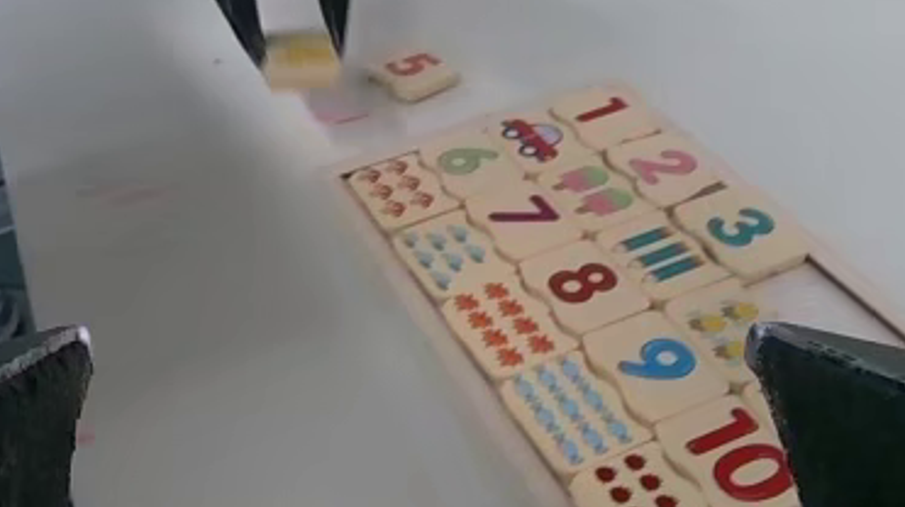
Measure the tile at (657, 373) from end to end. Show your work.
Physical size ≈ 3.2 cm
Opposite edges: (615, 325), (688, 408)
Size in pixels = √((688 − 615)² + (408 − 325)²) = 111 px
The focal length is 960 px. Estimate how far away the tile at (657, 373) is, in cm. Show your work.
Depth = focal length × physical size / size in pixels = 960 × 3.2 / 111 = 27.7 cm
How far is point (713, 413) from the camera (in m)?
0.253
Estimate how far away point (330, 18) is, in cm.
37.3
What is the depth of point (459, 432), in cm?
26.1
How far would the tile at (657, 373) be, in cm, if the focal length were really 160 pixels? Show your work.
Depth = focal length × physical size / size in pixels = 160 × 3.2 / 111 = 4.6 cm
